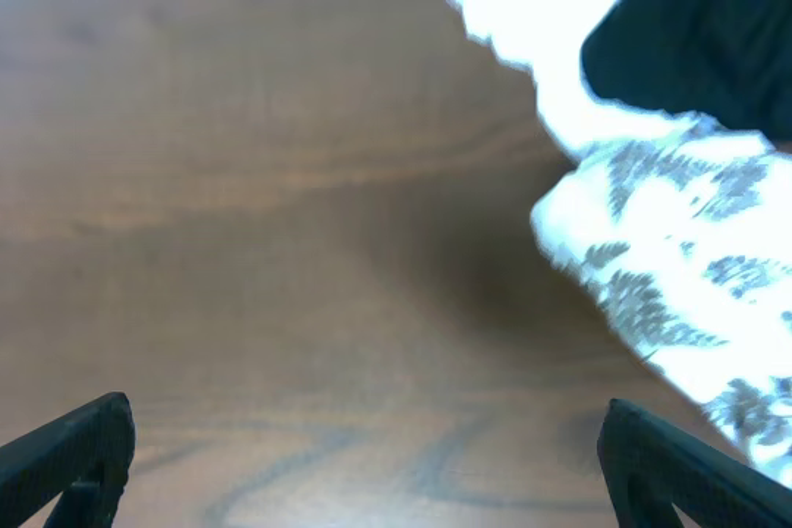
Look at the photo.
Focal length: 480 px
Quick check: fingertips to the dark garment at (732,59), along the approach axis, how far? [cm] Approx. 25.9 centimeters.
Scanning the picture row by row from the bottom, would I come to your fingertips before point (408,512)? No.
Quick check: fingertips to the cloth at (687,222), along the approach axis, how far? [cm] Approx. 19.5 centimeters.
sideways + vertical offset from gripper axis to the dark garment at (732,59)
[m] Right: 0.234 meters, up: 0.064 meters.
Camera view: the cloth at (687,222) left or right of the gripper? Right.
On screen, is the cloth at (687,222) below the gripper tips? No.
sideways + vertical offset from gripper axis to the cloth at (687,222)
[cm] Right: 19.0 centimeters, down: 2.4 centimeters.
